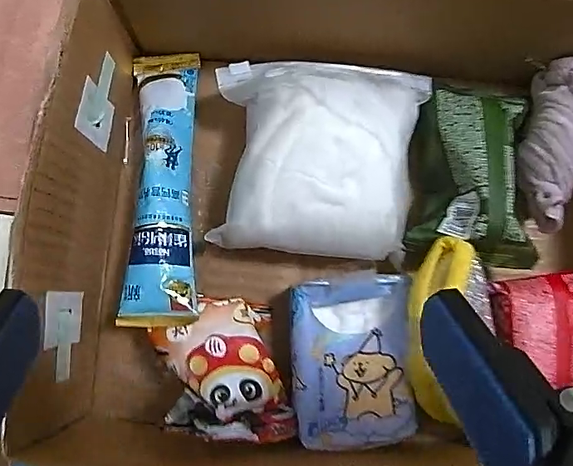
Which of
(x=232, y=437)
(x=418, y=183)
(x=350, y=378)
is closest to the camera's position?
(x=232, y=437)

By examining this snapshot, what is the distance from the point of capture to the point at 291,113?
9.97 inches

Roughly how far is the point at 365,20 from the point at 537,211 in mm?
149

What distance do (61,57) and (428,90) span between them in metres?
0.21

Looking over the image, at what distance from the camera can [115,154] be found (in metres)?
0.29

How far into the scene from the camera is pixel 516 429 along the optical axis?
0.07 meters

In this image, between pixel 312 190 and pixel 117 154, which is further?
pixel 117 154

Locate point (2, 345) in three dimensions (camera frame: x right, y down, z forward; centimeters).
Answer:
(-5.3, 2.4, 8.5)

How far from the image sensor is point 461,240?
0.25 m

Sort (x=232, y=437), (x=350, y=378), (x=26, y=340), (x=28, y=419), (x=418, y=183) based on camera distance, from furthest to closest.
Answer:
1. (x=418, y=183)
2. (x=350, y=378)
3. (x=232, y=437)
4. (x=28, y=419)
5. (x=26, y=340)

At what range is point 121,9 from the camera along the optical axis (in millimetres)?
252

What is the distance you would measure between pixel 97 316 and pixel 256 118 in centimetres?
15.0

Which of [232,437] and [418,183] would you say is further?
[418,183]

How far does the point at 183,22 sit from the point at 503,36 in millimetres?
187

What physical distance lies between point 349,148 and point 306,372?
0.12 metres

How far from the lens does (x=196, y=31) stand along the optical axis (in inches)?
10.81

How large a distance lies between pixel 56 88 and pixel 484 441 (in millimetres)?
217

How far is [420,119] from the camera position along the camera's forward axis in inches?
11.73

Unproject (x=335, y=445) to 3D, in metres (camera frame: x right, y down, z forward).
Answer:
(0.028, 0.117, 0.261)

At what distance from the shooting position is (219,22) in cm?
26.5

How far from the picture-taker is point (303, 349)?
0.869ft

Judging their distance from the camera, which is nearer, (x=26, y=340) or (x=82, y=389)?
(x=26, y=340)

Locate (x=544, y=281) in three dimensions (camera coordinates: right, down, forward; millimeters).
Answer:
(156, 34, 280)
